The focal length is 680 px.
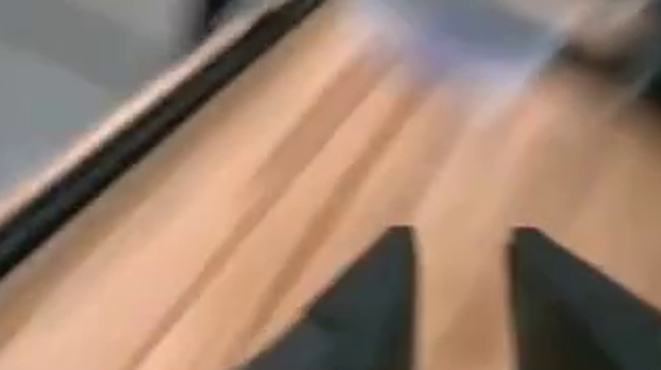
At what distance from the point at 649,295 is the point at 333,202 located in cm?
23.4

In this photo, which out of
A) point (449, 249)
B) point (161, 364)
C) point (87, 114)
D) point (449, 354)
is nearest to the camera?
point (161, 364)

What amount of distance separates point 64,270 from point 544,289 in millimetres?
368

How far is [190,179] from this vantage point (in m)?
0.46

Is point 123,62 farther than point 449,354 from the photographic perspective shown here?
Yes

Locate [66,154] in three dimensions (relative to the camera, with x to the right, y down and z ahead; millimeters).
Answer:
(-162, -20, 441)

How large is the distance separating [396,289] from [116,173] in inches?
15.74

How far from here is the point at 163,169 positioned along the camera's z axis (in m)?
0.46

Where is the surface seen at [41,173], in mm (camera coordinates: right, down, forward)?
(-171, -8, 428)

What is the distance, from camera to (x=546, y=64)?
0.59m

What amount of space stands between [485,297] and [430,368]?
2.66 inches

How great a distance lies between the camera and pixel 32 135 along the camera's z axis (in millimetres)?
1559

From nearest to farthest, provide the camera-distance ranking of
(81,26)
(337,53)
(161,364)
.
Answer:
(161,364) < (337,53) < (81,26)

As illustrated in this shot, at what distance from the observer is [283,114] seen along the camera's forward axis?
1.699 ft

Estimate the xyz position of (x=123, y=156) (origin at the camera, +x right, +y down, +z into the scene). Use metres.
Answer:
(-0.132, -0.019, 0.456)

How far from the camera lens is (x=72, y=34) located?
179.4 centimetres

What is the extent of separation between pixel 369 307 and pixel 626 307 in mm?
29

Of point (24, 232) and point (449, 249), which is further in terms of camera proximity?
point (449, 249)

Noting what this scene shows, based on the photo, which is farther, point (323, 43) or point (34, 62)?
point (34, 62)

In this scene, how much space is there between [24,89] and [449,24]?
1317 mm

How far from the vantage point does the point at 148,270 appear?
415mm

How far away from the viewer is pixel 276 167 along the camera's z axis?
0.48 meters

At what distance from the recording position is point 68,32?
179.3 cm
